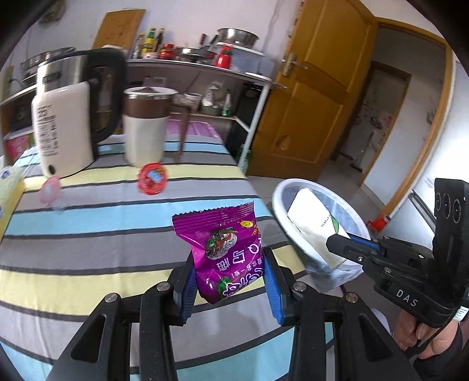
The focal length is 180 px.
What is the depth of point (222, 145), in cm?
44.9
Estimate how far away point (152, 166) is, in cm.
23.6
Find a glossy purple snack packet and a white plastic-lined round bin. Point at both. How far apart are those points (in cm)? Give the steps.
Glossy purple snack packet: pixel (223, 237), depth ~ 10.0 cm
White plastic-lined round bin: pixel (326, 278), depth ~ 25.5 cm
Gap across the image ~ 19.4 cm
Depth gap = 25.5 - 10.0 = 15.5 cm
Distance = sqrt(gap across the image**2 + depth gap**2) = sqrt(19.4**2 + 15.5**2) = 24.8 cm
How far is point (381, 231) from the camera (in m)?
0.616
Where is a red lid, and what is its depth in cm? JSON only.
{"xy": [152, 178], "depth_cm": 24.1}
